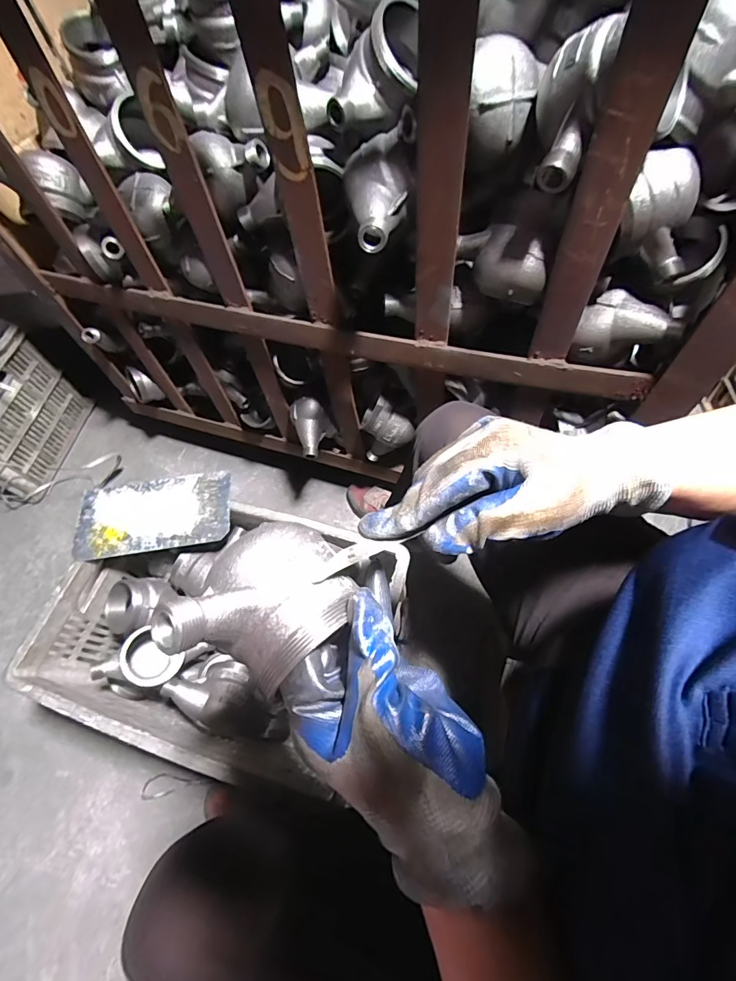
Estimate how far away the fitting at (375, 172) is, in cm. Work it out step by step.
Edges: (407, 106), (372, 255)
Physical size ≈ 13.8 cm
Size in pixels = √((407 − 372)² + (255 − 106)²) = 153 px
Focal length ≈ 430 px
Distance = focal length × physical size / size in pixels = 430 × 13.8 / 153 = 38.8 cm
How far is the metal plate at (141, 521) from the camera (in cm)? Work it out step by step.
Edges: (76, 527), (230, 505)
Physical size ≈ 24.3 cm
Size in pixels = √((230 − 76)² + (527 − 505)²) = 156 px
Distance = focal length × physical size / size in pixels = 430 × 24.3 / 156 = 67.0 cm
